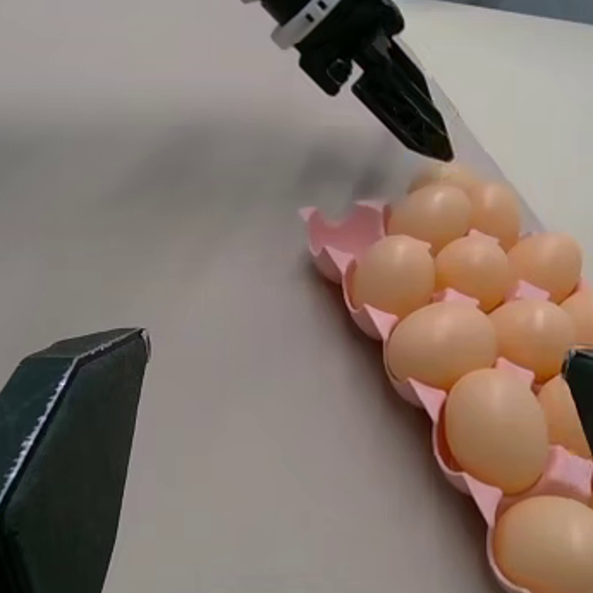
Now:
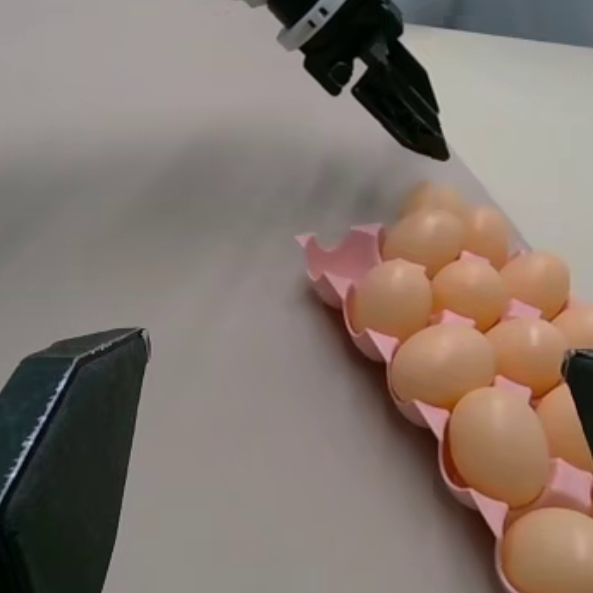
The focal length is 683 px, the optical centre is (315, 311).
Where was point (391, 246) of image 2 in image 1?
[395, 222]
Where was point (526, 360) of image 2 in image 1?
[530, 343]
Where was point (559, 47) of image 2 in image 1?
[587, 28]
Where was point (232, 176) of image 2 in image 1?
[239, 148]
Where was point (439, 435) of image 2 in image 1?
[434, 417]
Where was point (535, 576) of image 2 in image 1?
[527, 566]
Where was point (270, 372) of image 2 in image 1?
[265, 347]
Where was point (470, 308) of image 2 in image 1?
[474, 287]
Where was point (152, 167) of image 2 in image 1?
[156, 137]
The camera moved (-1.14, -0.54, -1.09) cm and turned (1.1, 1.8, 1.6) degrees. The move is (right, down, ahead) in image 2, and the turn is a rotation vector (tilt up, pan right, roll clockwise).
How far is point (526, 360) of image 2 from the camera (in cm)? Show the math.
Same point in image 1: (530, 343)
Lens distortion: small
With the camera's turn undone = (530, 343) rotated by (-1.1, -1.8, -1.6) degrees = (508, 350)
Shift in x = 508 - 526 = -18 px
Pixels from centre = 508 - 315 = 193 px
Depth = (focal length × move right - pixels from centre × move ahead) / shift = (683 × (-1.14) - 193 × (-1.09)) / (-18) = (-778.62 - (-210.37)) / (-18) = -568.25 / (-18) = 31.6 cm
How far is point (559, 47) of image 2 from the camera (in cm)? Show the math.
Same point in image 1: (587, 28)
Lens distortion: small
With the camera's turn undone = (587, 28) rotated by (-1.1, -1.8, -1.6) degrees = (553, 39)
Shift in y = 39 - 47 = -8 px, too small to triangulate
Estimated depth ≈ 88.3 cm
